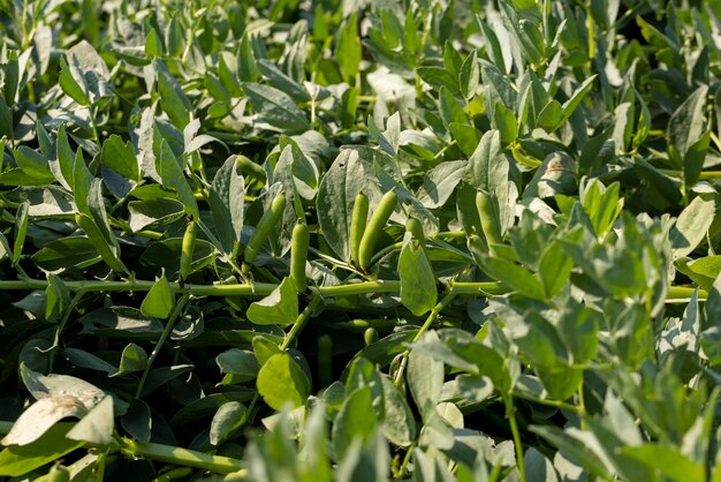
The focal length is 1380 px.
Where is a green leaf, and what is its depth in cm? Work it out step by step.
Location: (341, 198)
Opposite edges: (333, 250), (351, 150)
Span in pixels = sqrt((351 - 333)^2 + (250 - 150)^2) = 102 px
Physical span: about 9.5 cm
Distance = focal length * physical span / span in pixels = 1380 * 9.5 / 102 = 128.5 cm
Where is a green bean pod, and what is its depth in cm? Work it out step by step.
Location: (376, 227)
Opposite edges: (359, 265), (392, 190)
Span in pixels = sqrt((392 - 359)^2 + (265 - 190)^2) = 82 px
Physical span: about 7.1 cm
Distance = focal length * physical span / span in pixels = 1380 * 7.1 / 82 = 119.5 cm
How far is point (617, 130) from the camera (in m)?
1.49
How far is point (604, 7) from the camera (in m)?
1.66
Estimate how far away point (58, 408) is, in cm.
112.8
